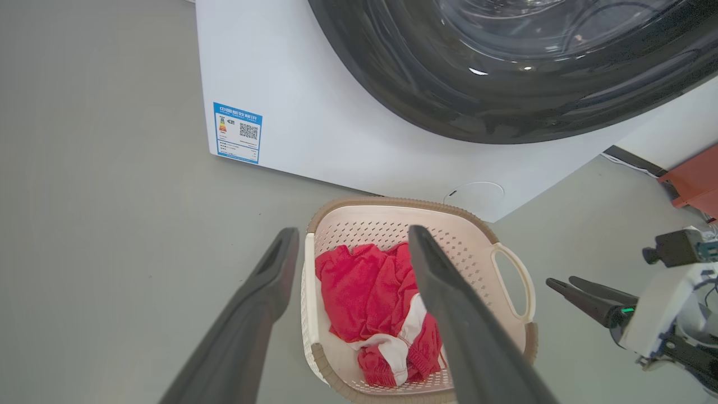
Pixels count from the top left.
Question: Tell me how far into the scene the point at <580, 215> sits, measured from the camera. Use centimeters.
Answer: Depth: 88.0 centimeters.

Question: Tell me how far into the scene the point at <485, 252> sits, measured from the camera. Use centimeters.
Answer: Depth: 45.9 centimeters.

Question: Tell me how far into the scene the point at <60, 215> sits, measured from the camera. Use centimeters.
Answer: Depth: 35.7 centimeters.

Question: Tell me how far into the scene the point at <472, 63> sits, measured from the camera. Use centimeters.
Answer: Depth: 30.2 centimeters.

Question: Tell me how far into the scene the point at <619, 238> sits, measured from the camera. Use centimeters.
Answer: Depth: 90.7 centimeters.

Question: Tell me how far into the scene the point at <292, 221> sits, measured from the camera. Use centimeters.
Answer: Depth: 47.7 centimeters.

